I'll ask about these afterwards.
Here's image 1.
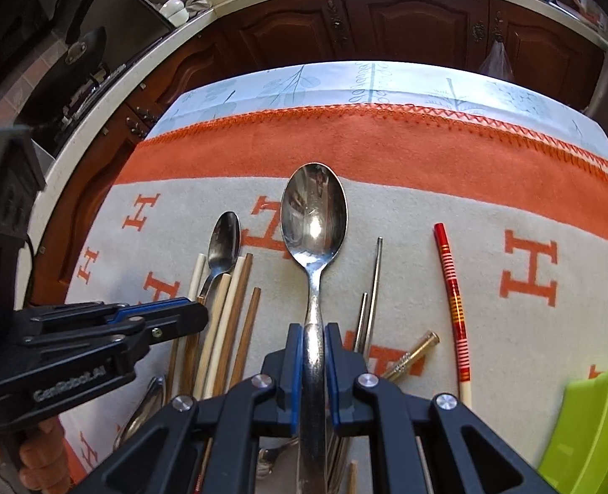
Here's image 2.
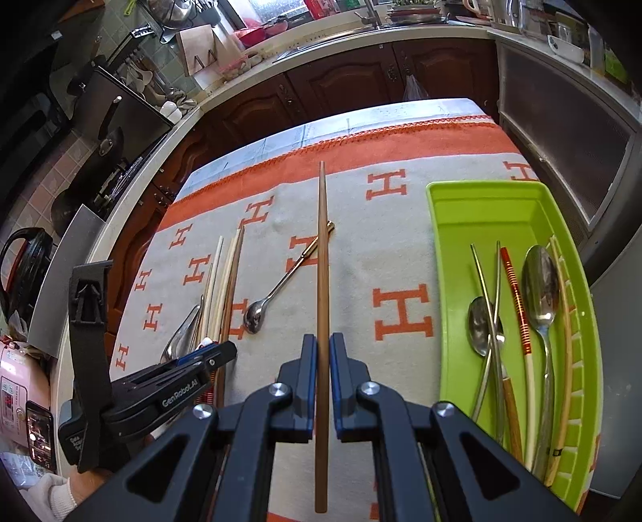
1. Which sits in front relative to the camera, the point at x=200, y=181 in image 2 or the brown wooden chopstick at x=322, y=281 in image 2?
That would be the brown wooden chopstick at x=322, y=281 in image 2.
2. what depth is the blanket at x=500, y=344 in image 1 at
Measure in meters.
Looks like 0.102 meters.
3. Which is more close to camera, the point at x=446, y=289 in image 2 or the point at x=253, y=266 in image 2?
Closer: the point at x=446, y=289 in image 2
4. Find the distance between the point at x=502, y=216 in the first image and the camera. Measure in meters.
I'd say 0.129 meters.
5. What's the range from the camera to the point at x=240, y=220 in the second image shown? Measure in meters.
0.324 meters from the camera.
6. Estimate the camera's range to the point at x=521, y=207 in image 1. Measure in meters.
The camera is 0.126 meters from the point at x=521, y=207 in image 1.
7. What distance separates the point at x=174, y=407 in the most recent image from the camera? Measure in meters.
0.112 meters from the camera.
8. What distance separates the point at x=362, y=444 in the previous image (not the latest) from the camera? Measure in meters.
0.103 meters from the camera.
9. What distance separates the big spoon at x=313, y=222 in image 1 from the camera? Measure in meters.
The camera is 0.147 meters from the big spoon at x=313, y=222 in image 1.
